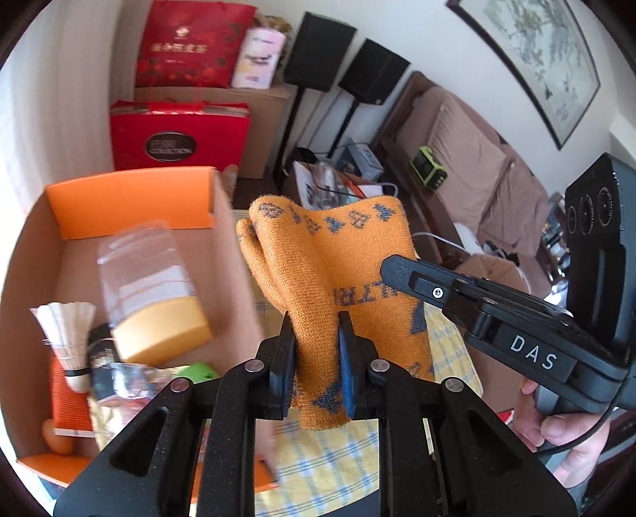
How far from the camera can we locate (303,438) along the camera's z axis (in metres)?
0.198

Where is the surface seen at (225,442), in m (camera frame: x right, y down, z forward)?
(-0.023, 0.048, 0.046)

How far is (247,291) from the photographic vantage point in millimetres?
176

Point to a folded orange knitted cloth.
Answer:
[330, 271]

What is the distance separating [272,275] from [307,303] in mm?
23

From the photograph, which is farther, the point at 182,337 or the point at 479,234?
the point at 479,234

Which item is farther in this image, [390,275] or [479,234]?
[479,234]

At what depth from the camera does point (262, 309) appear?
27.3 centimetres

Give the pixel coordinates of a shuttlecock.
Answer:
[66, 330]

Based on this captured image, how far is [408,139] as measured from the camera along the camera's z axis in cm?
89.1

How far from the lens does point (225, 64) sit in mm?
371

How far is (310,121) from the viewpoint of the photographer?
882 mm

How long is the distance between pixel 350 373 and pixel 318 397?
36 millimetres

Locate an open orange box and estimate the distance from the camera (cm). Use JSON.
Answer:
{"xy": [131, 203], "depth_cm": 22.1}

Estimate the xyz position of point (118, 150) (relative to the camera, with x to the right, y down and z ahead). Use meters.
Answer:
(-0.407, -0.217, 0.346)

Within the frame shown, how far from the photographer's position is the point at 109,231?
0.231 meters

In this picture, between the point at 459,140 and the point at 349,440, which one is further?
the point at 459,140

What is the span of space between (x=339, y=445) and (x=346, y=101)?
103.1 cm

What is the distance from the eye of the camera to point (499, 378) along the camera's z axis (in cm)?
33.1

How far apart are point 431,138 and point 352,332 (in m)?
0.956
